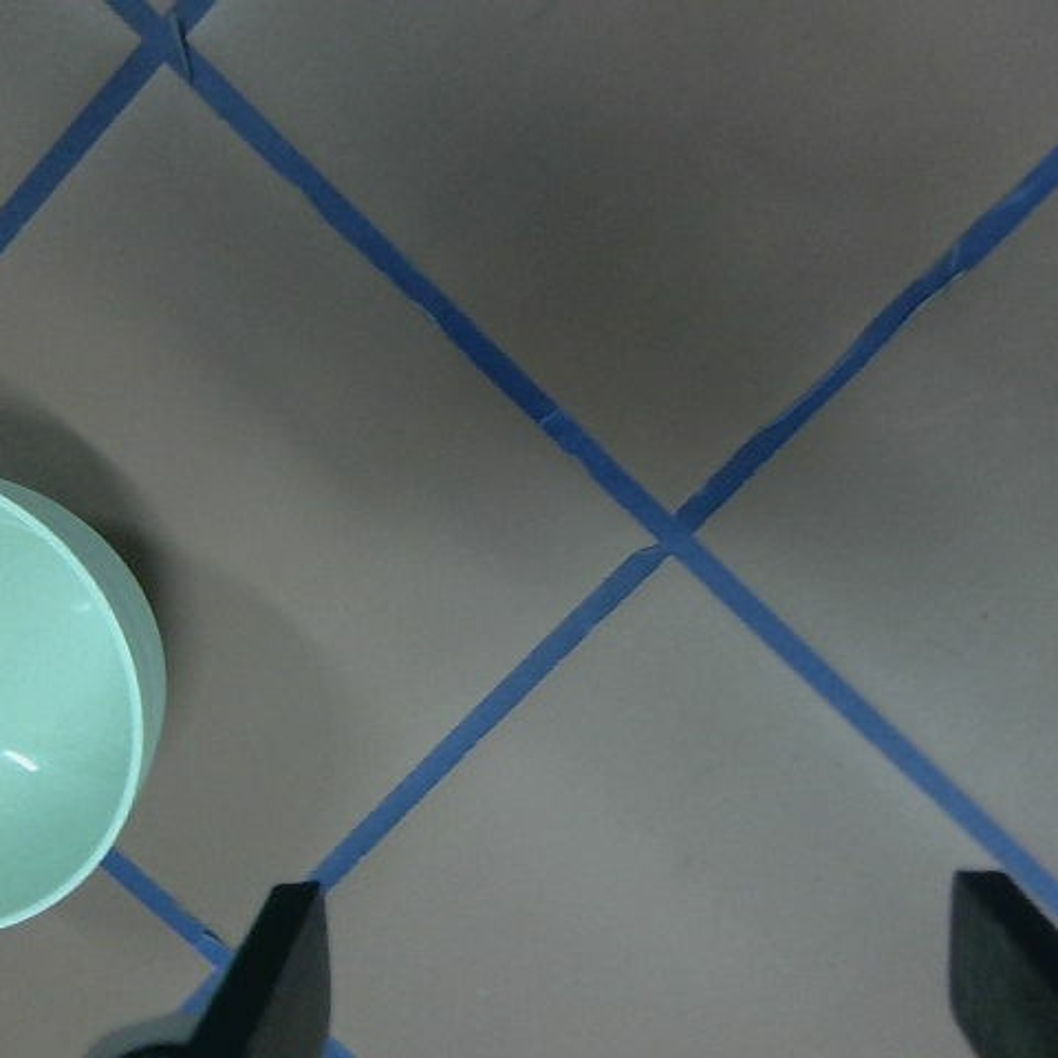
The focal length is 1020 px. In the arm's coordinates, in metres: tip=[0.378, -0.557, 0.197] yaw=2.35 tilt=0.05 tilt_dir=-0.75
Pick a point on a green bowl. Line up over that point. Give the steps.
Green bowl: pixel (1, 638)
Where the gripper would land: (620, 630)
Gap right in the picture ≈ -0.217 m
Gap up in the picture ≈ 0.002 m
Picture right, in the arm's axes = (cos(yaw), sin(yaw)) = (cos(2.35), sin(2.35)) = (-0.703, 0.711)
Picture up, in the arm's axes = (-sin(yaw), cos(yaw)) = (-0.711, -0.703)
Move = gap right × picture right + gap up × picture up = -0.217 × (-0.703, 0.711) + 0.002 × (-0.711, -0.703) = (0.151, -0.156) m
Target = tip + move = (0.378, -0.557) + (0.151, -0.156) = (0.529, -0.713) m
Length of the move = √(0.151² + (-0.156)²) = 0.217 m
Lined up before the move (within 0.02 m)? 0.217 ≥ 0.02, so no
